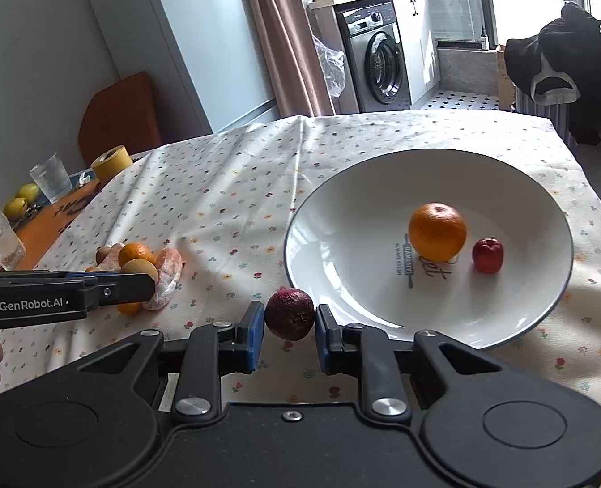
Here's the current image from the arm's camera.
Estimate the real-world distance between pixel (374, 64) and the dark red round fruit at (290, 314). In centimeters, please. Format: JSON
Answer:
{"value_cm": 180.8}
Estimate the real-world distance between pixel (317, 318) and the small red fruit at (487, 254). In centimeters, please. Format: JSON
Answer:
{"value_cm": 14.4}
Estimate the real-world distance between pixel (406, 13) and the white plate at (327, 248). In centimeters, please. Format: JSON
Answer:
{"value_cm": 220.6}
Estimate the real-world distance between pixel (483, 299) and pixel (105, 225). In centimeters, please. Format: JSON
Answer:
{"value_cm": 47.0}
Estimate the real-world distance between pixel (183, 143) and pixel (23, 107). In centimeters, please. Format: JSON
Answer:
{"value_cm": 94.8}
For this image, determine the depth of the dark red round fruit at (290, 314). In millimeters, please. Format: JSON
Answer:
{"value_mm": 130}
